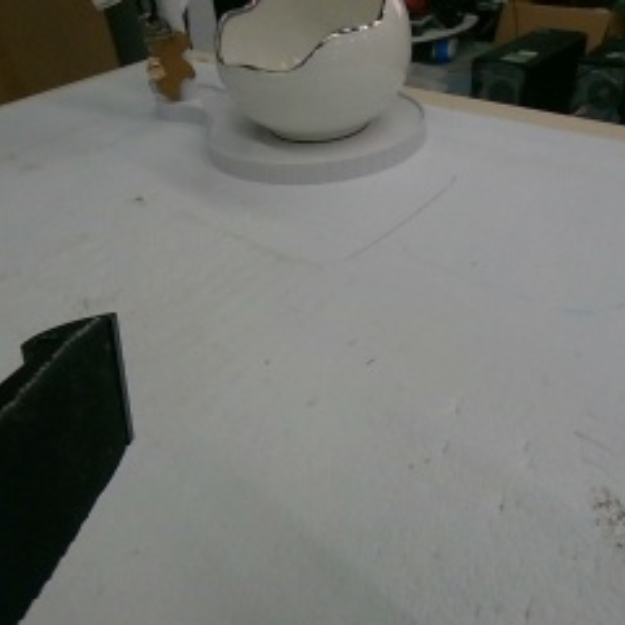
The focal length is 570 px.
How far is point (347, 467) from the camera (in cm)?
19.7
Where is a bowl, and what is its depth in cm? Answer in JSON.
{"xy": [311, 55], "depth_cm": 33.3}
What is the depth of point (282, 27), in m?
0.423
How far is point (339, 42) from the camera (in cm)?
33.2
